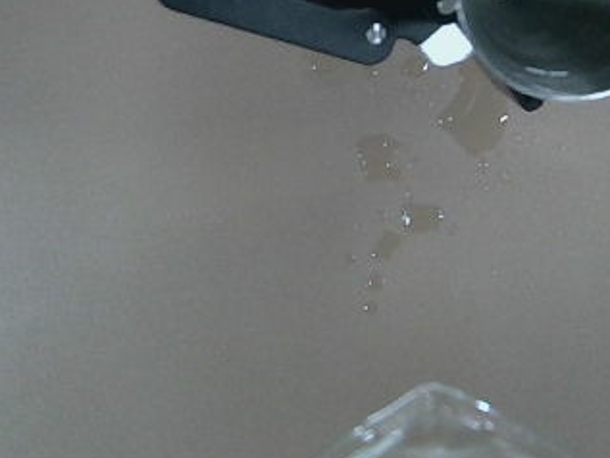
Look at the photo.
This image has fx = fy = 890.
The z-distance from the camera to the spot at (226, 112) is 38.6 centimeters.
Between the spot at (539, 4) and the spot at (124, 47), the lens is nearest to the spot at (539, 4).
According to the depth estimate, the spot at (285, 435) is 42.9 centimeters from the camera.
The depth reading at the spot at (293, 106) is 38.4 centimeters.
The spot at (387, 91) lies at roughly 37.9 centimeters from the camera.
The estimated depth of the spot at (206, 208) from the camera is 39.9 centimeters.
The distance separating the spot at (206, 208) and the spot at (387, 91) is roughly 9.6 centimeters.
